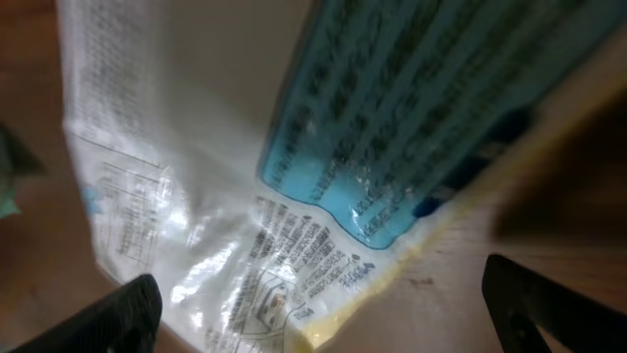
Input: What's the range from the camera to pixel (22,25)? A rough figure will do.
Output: Relative to the camera, pixel (22,25) sits at a depth of 5 in.
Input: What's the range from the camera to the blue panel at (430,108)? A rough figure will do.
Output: Relative to the camera, the blue panel at (430,108) sits at a depth of 4 in.
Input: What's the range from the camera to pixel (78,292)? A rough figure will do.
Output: Relative to the camera, pixel (78,292) sits at a depth of 12 in.
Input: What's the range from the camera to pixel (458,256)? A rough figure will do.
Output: Relative to the camera, pixel (458,256) sits at a depth of 4 in.
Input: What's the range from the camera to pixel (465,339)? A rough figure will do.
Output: Relative to the camera, pixel (465,339) sits at a depth of 5 in.
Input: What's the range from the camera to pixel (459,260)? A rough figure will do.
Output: Relative to the camera, pixel (459,260) sits at a depth of 4 in.
